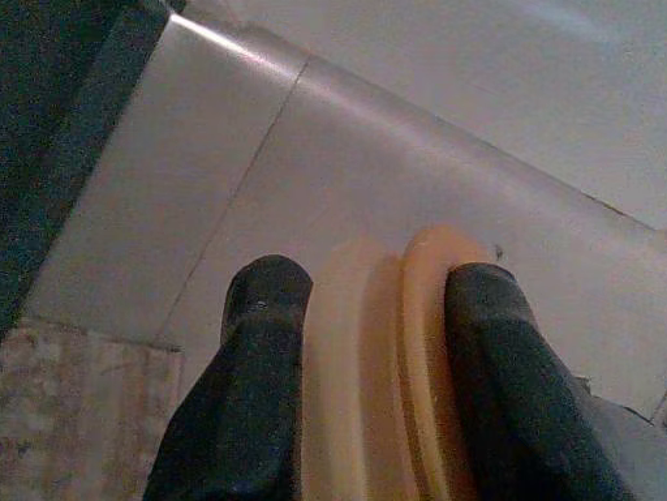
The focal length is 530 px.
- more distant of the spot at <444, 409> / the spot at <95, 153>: spot at <95, 153>
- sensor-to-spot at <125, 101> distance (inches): 28.9
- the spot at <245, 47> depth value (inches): 28.4
